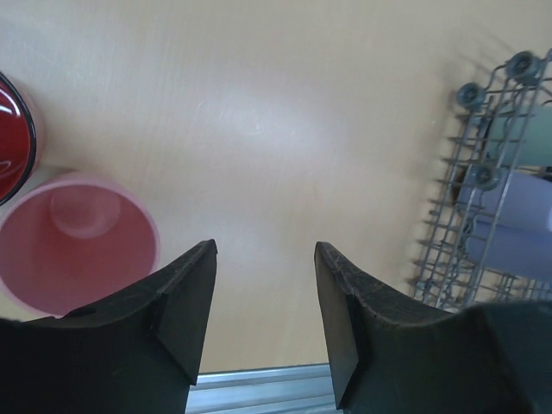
In the photo, the pink cup seen at (79, 239) is found to the left of the gripper.
The pink cup seen at (79, 239) lies ahead of the gripper tips, along the gripper axis, by 2.6 in.
